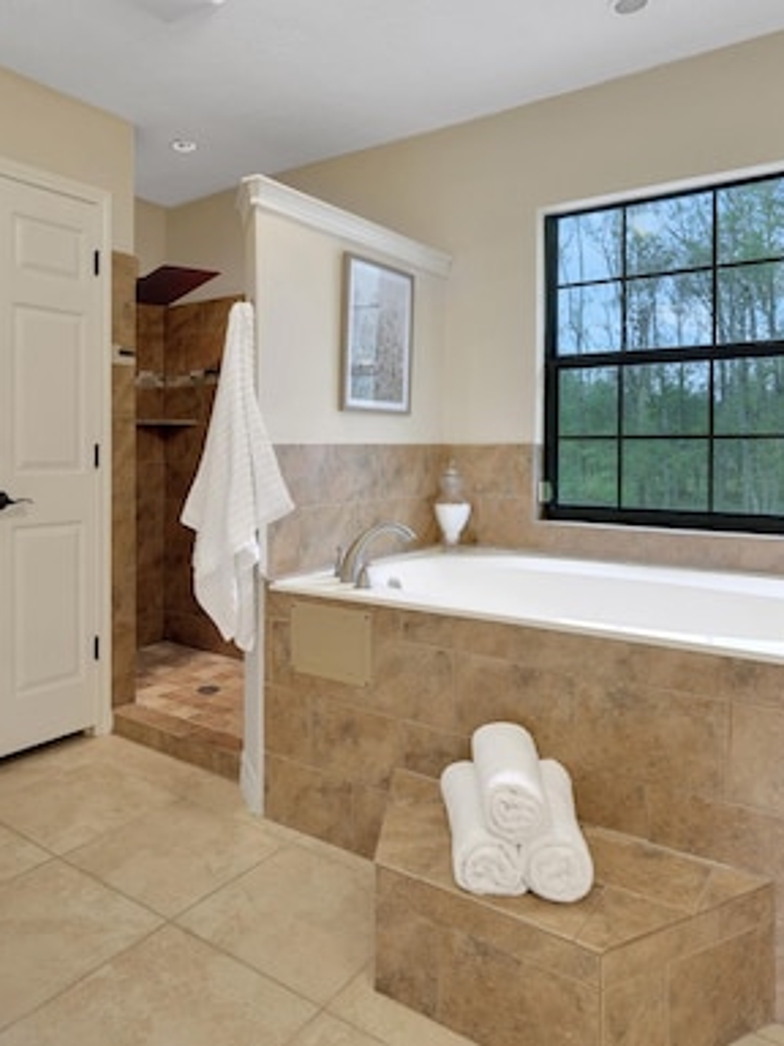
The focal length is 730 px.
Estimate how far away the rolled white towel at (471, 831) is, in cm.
150.8
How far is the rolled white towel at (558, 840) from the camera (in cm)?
147.6
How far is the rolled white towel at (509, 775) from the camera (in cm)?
152.0
